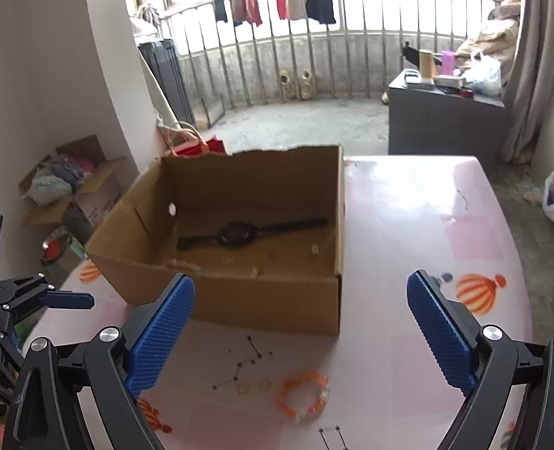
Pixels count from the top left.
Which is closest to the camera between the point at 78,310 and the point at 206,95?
The closer one is the point at 78,310.
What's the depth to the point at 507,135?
Looks like 103.1 centimeters.
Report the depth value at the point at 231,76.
210.3 centimeters or so.
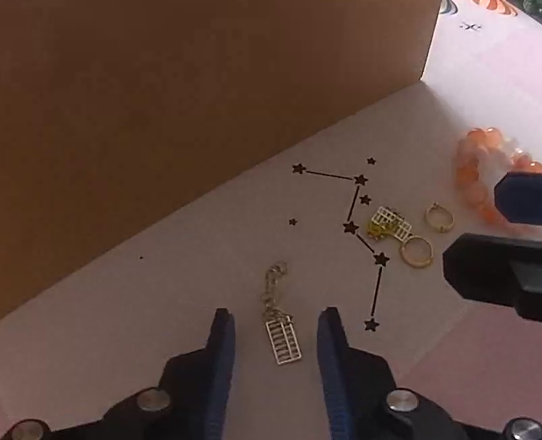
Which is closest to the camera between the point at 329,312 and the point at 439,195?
The closer one is the point at 329,312.
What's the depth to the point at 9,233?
Looks like 10.6 centimeters.
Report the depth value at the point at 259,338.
12.6 centimeters or so.
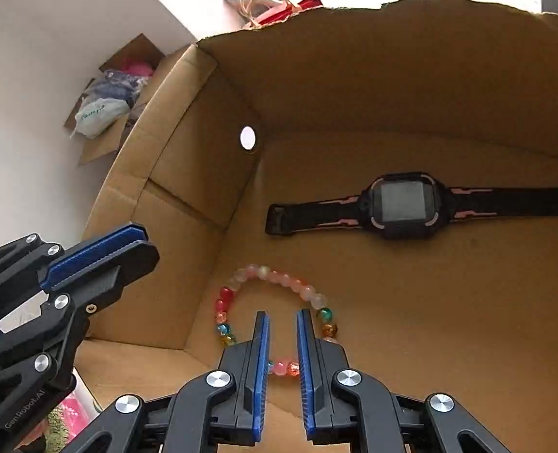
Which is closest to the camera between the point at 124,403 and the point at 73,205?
The closer one is the point at 124,403.
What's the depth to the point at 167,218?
Looks like 19.9 centimeters.
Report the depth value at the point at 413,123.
18.1 centimeters or so.
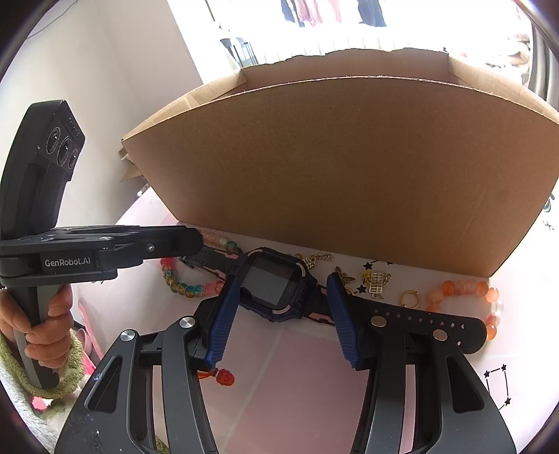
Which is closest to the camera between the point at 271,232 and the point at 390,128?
The closer one is the point at 390,128.
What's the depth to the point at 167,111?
Looks like 19.7 centimeters.
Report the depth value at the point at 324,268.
14.4 centimeters or so.
